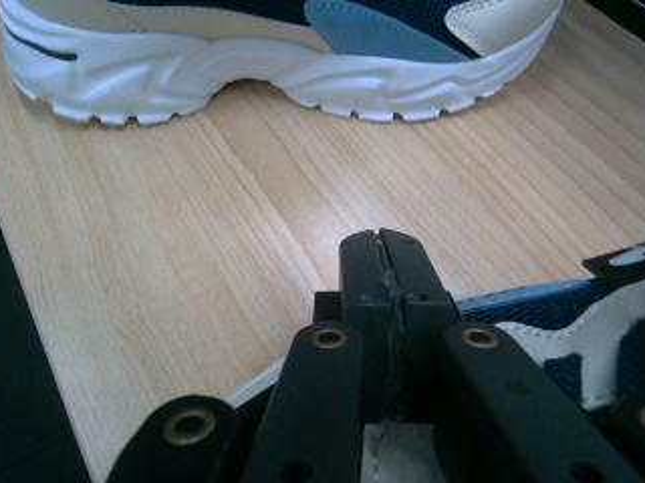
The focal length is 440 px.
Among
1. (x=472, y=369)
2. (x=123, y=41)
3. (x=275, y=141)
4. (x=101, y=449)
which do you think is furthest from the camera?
(x=275, y=141)

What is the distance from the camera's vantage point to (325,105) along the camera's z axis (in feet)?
0.601

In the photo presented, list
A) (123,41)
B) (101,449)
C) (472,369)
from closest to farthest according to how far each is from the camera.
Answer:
(472,369) → (101,449) → (123,41)

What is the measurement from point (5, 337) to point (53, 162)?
0.103 m

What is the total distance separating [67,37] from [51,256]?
0.257 feet

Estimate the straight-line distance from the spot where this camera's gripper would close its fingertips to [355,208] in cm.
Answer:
5.7

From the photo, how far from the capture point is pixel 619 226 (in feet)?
0.520

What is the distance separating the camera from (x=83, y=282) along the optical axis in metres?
0.156

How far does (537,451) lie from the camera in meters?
0.048

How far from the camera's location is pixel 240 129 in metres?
0.184

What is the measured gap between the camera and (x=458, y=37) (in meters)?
0.157

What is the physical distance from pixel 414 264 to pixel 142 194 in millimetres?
122

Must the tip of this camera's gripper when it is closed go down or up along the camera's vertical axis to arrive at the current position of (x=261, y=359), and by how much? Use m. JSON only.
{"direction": "down", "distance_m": 0.030}

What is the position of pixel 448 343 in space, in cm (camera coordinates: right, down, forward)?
(2.0, 1.6, 6.9)

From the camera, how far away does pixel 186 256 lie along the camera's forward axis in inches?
6.27

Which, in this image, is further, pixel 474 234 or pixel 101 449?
pixel 474 234

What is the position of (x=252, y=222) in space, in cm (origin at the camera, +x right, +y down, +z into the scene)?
(-2.6, -0.7, 16.4)

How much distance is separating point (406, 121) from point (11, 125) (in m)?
0.168

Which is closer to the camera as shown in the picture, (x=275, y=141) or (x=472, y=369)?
(x=472, y=369)

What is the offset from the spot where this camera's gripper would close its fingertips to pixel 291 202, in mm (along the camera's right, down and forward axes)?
(-25, -23, 55)

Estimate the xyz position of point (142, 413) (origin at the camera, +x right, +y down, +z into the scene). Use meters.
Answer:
(-0.055, 0.053, 0.136)

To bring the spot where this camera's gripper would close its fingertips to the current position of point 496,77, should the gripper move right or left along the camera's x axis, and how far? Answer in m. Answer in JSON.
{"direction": "right", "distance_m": 0.057}

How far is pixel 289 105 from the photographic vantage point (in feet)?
0.619

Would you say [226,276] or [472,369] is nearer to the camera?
[472,369]

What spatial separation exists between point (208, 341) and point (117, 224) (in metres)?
0.059

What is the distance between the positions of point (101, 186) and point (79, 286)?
42mm

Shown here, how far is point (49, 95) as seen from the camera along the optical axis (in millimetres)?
174
